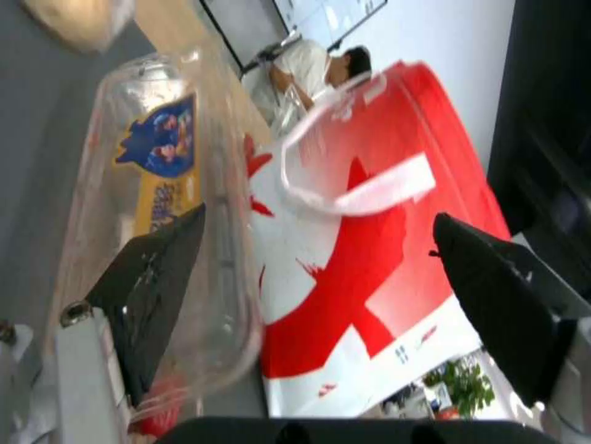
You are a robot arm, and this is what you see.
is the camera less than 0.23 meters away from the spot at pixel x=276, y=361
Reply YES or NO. NO
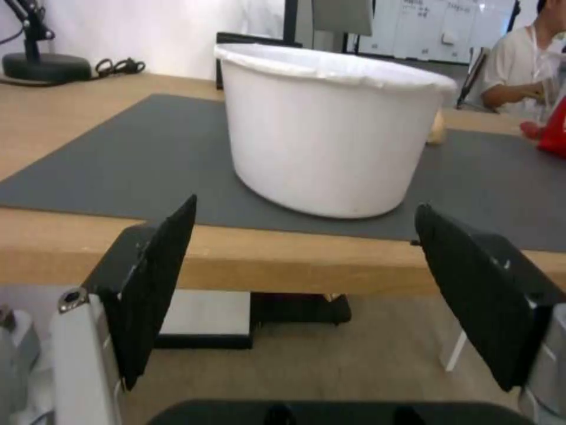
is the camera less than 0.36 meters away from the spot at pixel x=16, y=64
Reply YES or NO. NO
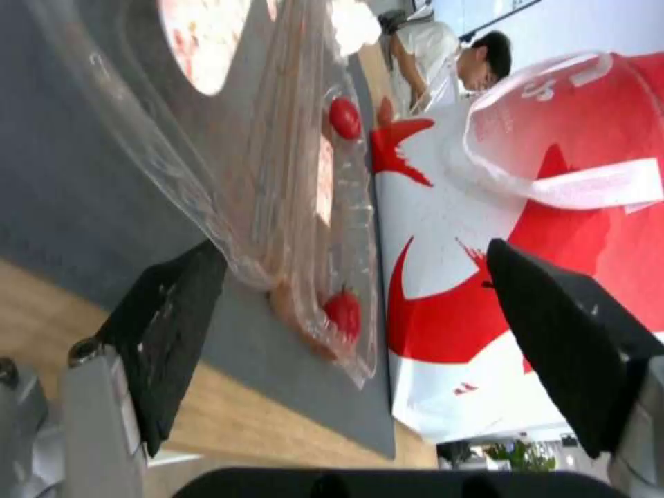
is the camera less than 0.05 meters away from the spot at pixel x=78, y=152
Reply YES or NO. NO
